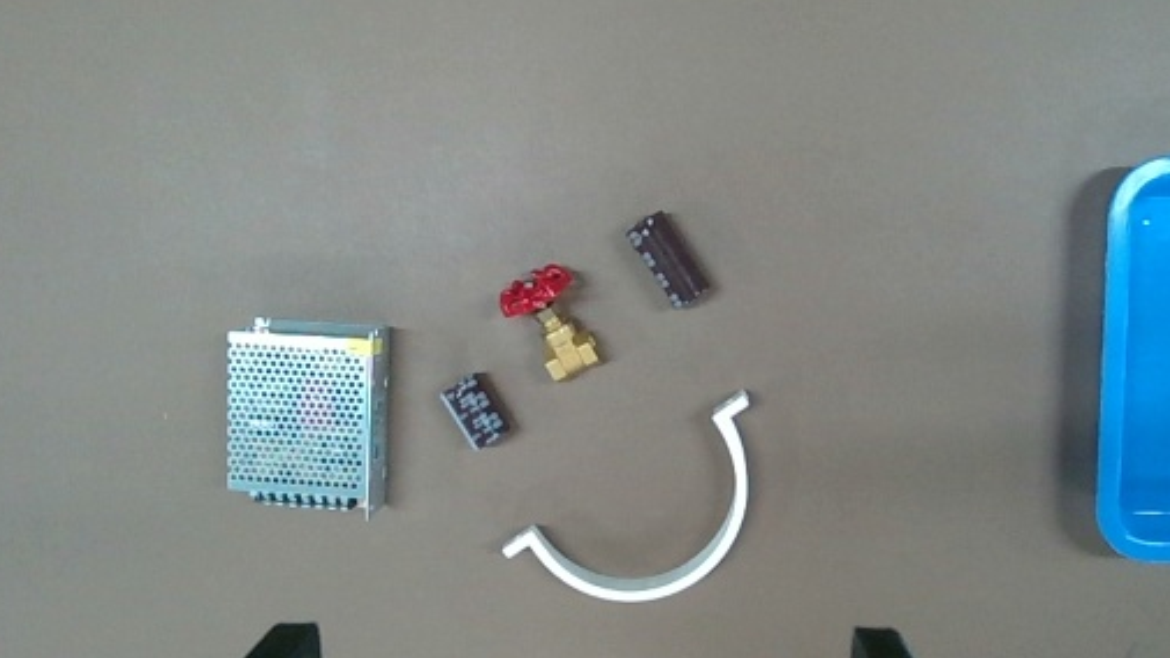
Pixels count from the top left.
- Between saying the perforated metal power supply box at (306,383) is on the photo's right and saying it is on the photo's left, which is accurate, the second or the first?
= the second
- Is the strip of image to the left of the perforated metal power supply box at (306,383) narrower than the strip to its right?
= yes
